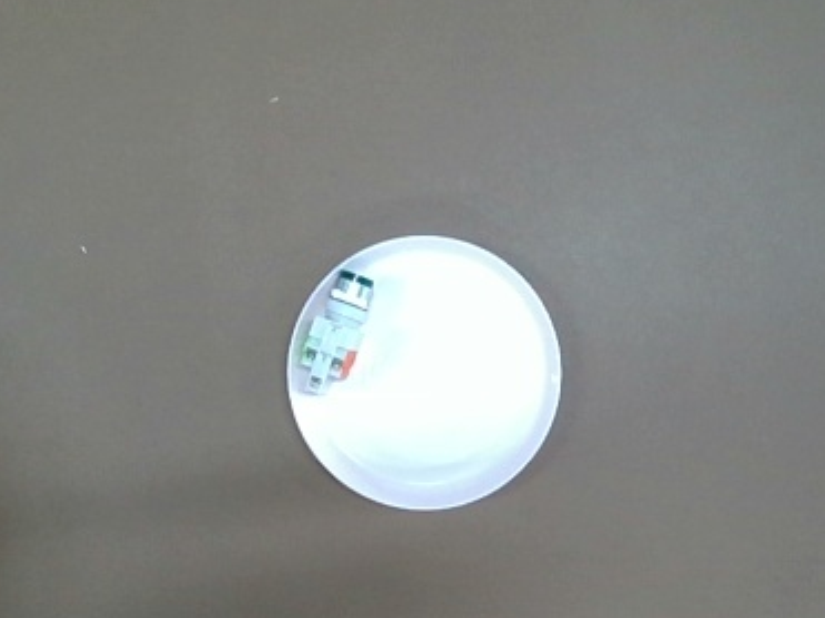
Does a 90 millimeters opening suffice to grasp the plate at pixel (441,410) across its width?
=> No.
